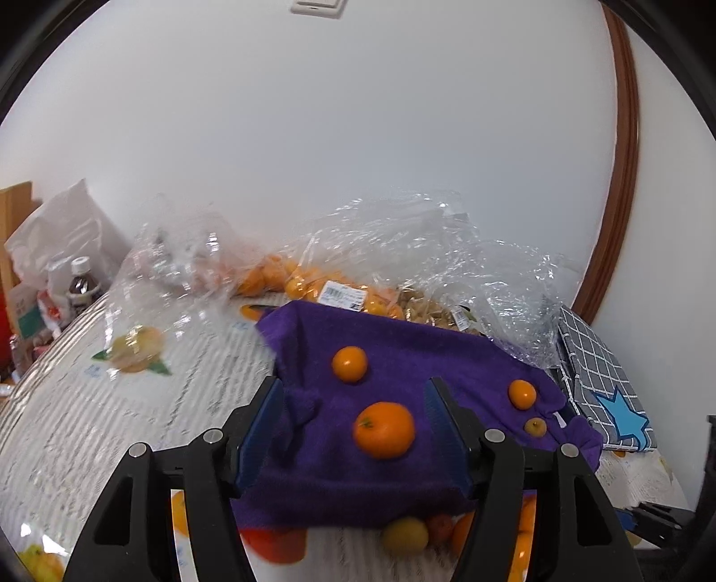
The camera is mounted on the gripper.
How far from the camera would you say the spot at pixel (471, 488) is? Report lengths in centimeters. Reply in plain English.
Seen from the camera, the spot at pixel (471, 488) lies at a depth of 5.9 cm.
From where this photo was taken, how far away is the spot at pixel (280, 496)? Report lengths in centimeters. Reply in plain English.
Looking through the camera, the spot at pixel (280, 496) is about 11.6 cm away.
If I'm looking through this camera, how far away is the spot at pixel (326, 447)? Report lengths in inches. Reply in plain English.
The spot at pixel (326, 447) is at a depth of 7.1 in.
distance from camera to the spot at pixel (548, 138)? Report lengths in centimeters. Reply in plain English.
Measured from the camera, the spot at pixel (548, 138) is 38.2 cm away.
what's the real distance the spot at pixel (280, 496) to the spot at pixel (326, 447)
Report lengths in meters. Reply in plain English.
The 3D distance between the spot at pixel (280, 496) and the spot at pixel (326, 447) comes to 0.066 m.
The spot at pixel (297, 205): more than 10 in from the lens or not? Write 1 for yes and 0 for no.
1
